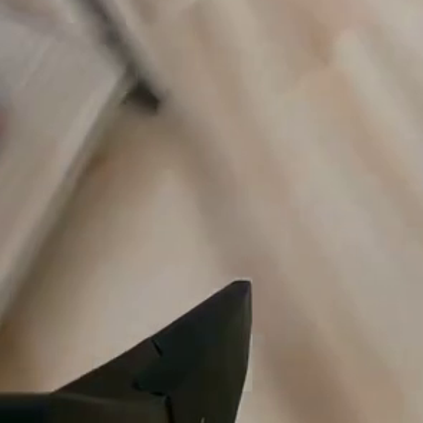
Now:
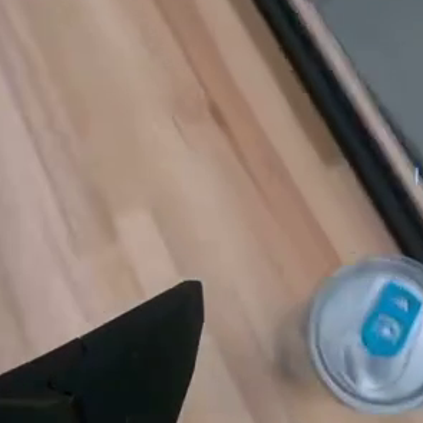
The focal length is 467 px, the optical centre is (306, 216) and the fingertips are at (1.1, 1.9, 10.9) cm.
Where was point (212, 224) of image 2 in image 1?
out of view
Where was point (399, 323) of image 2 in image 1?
out of view
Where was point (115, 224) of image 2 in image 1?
[332, 46]
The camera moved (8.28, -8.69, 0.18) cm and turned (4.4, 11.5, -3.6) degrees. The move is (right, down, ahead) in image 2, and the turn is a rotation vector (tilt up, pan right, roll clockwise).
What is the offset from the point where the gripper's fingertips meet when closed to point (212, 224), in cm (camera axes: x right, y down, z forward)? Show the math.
Same point in image 1: out of view, so can't triangulate
Depth by eye ≈ 30.0 cm
Right of the camera = (x - centre x) * depth / focal length = (212 - 306) * 30.0 / 467 = -6.0 cm
Down from the camera = (y - centre y) * depth / focal length = (224 - 216) * 30.0 / 467 = 0.5 cm
Offset = (right, down, depth) - fingertips = (-6.0, 0.5, 30.0) - (1.1, 1.9, 10.9) = (-7.1, -1.4, 19.1) cm
Between the fingers? no
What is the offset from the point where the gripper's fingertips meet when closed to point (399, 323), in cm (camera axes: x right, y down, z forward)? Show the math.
Same point in image 1: out of view, so can't triangulate
Depth by eye ≈ 16.1 cm
Right of the camera = (x - centre x) * depth / focal length = (399 - 306) * 16.1 / 467 = 3.2 cm
Down from the camera = (y - centre y) * depth / focal length = (323 - 216) * 16.1 / 467 = 3.7 cm
Offset = (right, down, depth) - fingertips = (3.2, 3.7, 16.1) - (1.1, 1.9, 10.9) = (2.1, 1.8, 5.2) cm
Between the fingers? no
